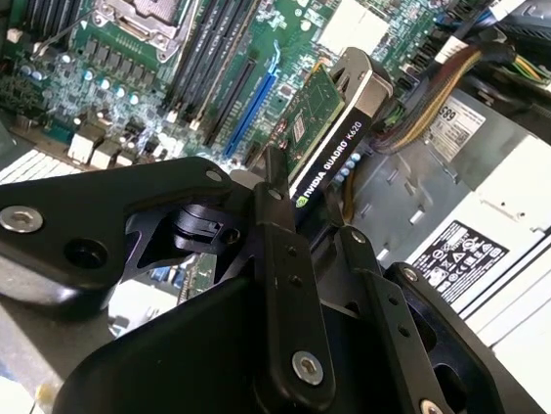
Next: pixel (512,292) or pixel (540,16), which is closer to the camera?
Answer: pixel (540,16)
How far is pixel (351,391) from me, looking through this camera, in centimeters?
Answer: 7.2
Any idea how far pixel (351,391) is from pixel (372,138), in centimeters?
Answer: 24.9
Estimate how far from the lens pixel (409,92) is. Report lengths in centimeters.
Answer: 33.4
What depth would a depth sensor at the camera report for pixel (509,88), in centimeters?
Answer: 29.5
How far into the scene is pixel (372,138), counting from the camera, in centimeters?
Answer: 29.7
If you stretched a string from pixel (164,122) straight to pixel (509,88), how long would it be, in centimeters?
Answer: 29.2
